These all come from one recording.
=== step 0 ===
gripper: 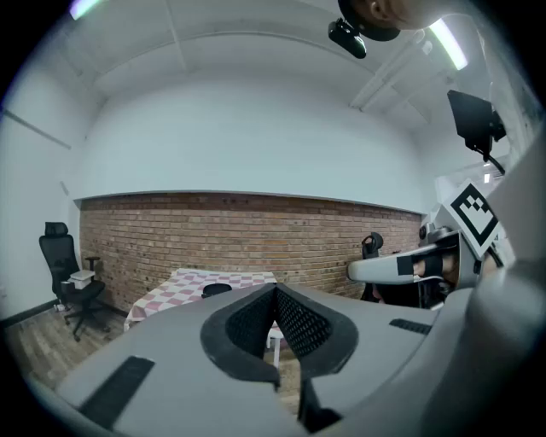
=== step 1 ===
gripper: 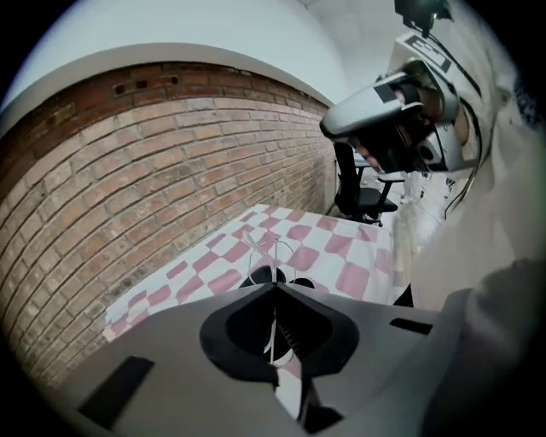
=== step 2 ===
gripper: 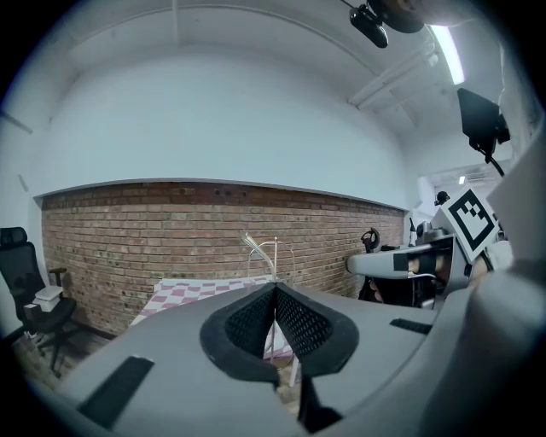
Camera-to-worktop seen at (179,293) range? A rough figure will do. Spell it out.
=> fifty-nine centimetres
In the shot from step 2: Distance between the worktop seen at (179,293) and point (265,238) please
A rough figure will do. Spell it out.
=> sixty-seven centimetres
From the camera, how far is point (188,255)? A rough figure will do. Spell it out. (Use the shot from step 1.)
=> forty-two centimetres
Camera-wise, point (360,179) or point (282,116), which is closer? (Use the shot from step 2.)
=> point (282,116)
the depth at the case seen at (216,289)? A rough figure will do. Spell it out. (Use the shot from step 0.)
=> sixty-seven centimetres
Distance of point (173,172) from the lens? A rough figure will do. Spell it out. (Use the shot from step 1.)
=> thirty-six centimetres
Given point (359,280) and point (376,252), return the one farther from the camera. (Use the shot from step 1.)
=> point (376,252)
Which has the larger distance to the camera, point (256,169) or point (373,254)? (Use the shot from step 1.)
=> point (256,169)
